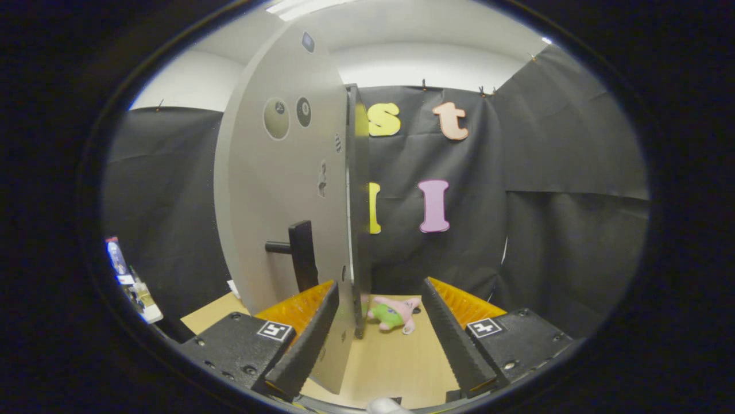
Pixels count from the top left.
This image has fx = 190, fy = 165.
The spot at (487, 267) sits 858 millimeters from the camera.
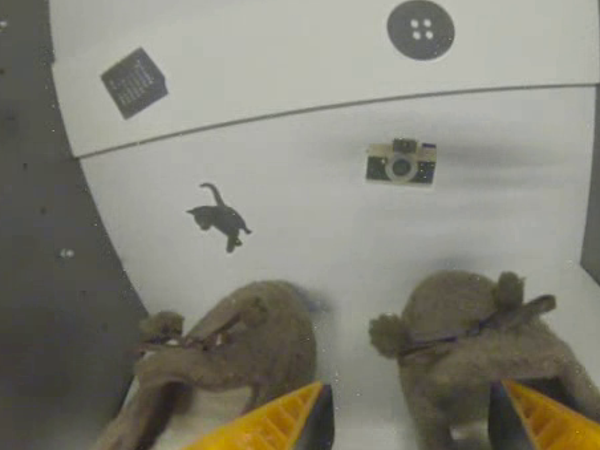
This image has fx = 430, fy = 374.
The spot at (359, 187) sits 255 millimeters from the camera.
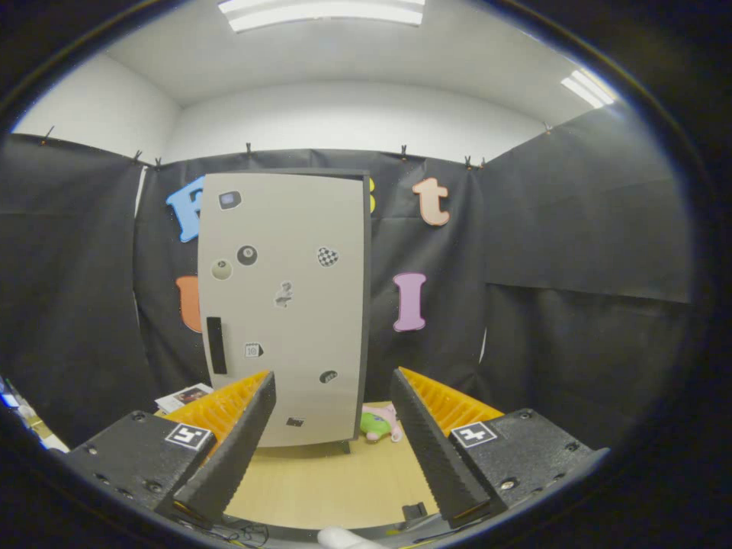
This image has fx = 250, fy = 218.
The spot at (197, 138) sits 1031 millimeters from the camera.
